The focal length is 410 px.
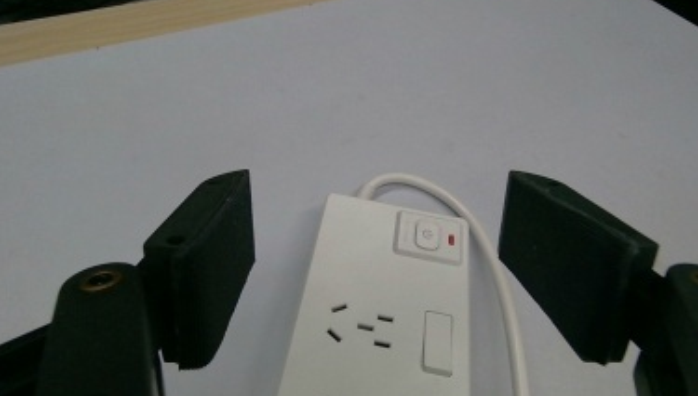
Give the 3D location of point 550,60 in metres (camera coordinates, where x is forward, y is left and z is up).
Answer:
(0.384, -0.193, 0.132)

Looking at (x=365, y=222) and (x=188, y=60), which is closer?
(x=365, y=222)

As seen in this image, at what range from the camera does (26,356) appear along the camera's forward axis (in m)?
0.063

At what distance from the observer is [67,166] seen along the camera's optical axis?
267 mm

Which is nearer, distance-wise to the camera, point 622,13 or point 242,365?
point 242,365

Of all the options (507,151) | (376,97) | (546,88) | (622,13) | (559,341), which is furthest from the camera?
(622,13)

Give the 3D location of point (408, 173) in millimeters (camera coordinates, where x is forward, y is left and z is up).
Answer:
(288, -42, 17)

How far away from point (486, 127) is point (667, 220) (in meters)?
0.141

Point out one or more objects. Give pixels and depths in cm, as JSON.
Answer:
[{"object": "strip", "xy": [393, 315], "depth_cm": 20.1}]

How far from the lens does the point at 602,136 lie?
0.328 metres

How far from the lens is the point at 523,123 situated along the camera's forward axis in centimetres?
32.8

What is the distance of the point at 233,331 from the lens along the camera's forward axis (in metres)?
0.215

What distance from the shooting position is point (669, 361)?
0.065 meters

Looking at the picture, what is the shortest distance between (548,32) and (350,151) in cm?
27.3

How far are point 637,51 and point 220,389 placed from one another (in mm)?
485

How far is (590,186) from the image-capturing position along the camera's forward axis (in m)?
0.294

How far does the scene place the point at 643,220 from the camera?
280 millimetres

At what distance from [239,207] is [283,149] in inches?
7.92
